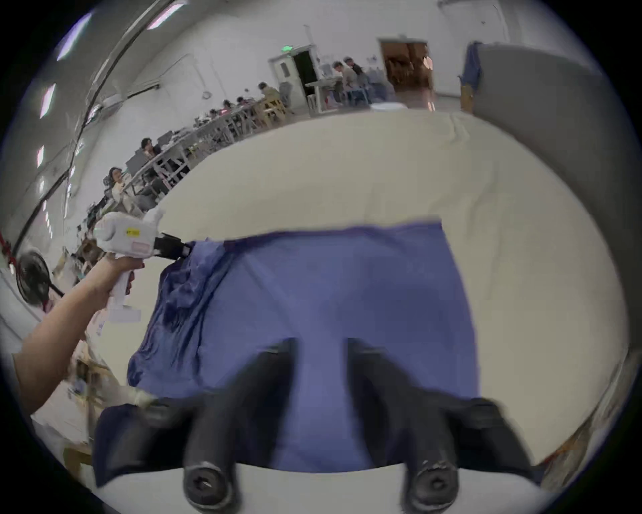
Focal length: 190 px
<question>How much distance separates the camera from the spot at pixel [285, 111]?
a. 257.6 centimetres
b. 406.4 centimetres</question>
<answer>b</answer>
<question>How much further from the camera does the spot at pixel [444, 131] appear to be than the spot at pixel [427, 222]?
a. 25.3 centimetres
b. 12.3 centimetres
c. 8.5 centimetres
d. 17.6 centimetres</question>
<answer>a</answer>
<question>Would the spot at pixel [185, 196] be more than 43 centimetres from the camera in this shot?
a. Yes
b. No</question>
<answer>a</answer>
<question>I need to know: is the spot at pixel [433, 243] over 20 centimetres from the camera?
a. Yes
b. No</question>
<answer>a</answer>
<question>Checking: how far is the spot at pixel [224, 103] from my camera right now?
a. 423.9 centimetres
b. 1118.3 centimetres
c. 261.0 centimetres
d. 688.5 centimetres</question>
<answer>a</answer>
